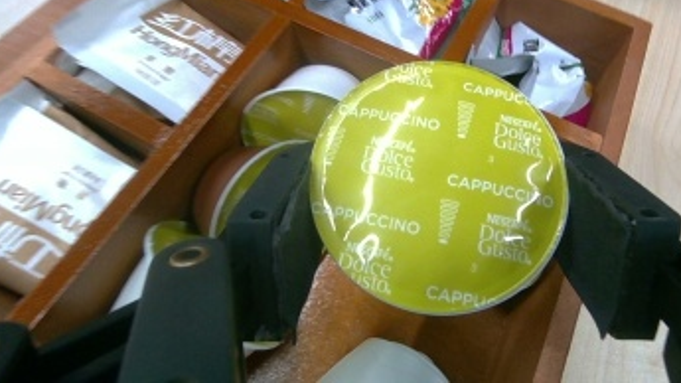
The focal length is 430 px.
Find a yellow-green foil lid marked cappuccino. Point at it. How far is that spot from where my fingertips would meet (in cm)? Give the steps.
Where the fingertips would meet: pixel (429, 174), depth ≈ 11.4 cm
Yellow-green foil lid marked cappuccino: pixel (441, 178), depth ≈ 8.2 cm
Forward = object depth − fingertip depth = 8.2 − 11.4 = -3.2 cm
Right of the fingertips ≈ 0.0 cm
Down from the fingertips ≈ -0.1 cm
Straight-line distance = √(forward² + right² + down²) = √((-3.2)² + 0.0² + (-0.1)²) = 3.2 cm
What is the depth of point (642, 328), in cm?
7.1
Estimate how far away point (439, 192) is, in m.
0.082
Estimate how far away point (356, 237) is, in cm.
8.2
